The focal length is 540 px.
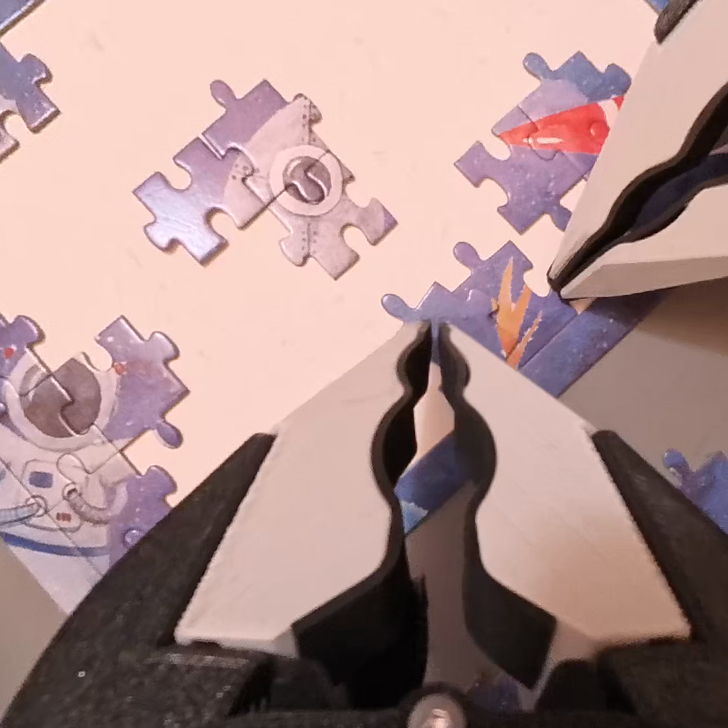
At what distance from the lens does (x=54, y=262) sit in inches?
7.37

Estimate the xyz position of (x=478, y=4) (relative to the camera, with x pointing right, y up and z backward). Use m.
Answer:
(0.039, 0.117, -0.175)

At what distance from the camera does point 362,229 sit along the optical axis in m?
0.17

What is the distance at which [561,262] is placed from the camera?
15.1cm

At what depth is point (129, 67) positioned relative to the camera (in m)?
0.19

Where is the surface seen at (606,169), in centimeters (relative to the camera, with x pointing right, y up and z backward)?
(6.3, 5.0, -13.1)

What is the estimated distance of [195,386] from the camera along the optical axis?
176 millimetres

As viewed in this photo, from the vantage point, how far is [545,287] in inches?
6.47

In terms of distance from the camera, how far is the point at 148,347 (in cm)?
17.9

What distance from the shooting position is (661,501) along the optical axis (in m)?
0.07

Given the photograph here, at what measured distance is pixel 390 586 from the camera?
0.07 m

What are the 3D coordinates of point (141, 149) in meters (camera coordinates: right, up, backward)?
(-0.068, 0.067, -0.185)
